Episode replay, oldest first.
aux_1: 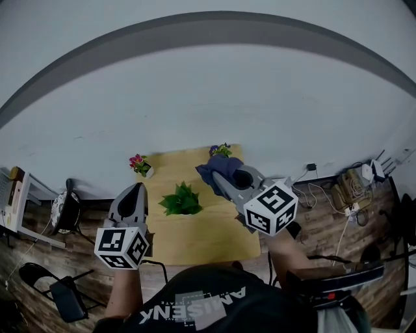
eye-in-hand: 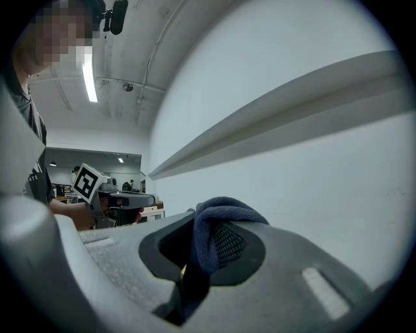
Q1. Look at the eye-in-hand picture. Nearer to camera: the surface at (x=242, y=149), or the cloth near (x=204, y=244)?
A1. cloth near (x=204, y=244)

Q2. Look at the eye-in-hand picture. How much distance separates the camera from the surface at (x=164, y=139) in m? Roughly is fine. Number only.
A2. 1.21

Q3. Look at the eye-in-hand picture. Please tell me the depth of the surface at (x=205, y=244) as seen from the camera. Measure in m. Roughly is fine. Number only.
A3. 0.08

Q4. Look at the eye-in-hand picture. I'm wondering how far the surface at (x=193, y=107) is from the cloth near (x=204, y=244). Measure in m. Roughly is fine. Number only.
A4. 0.76

